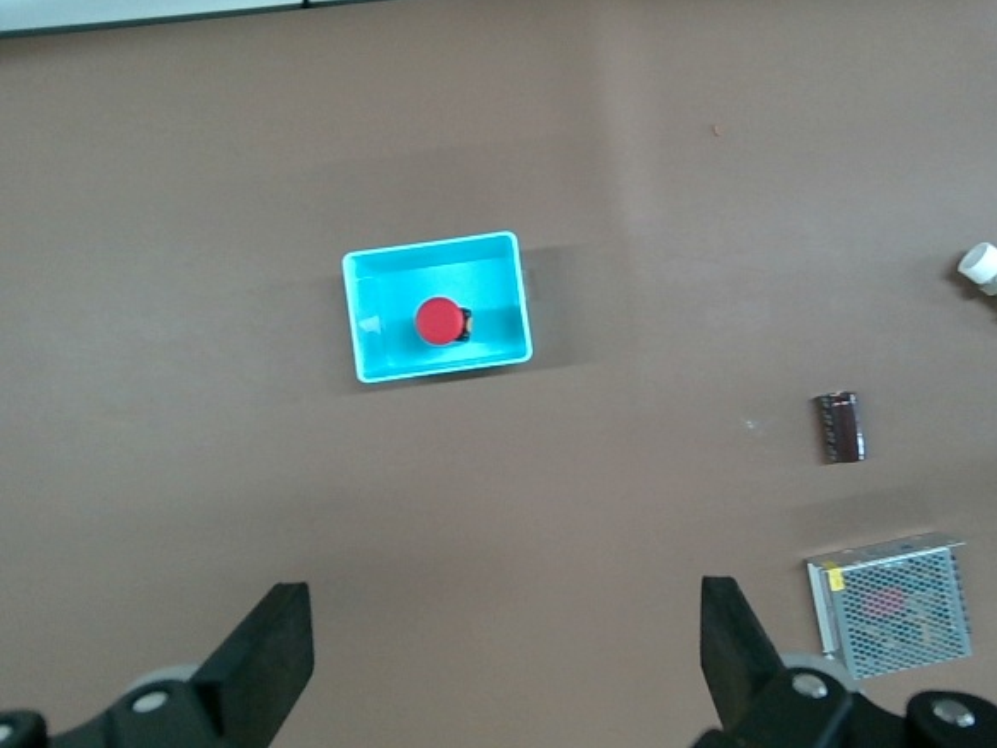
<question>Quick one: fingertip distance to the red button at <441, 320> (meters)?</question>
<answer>Measured from the fingertips, the red button at <441, 320> is 0.384 m away.</answer>
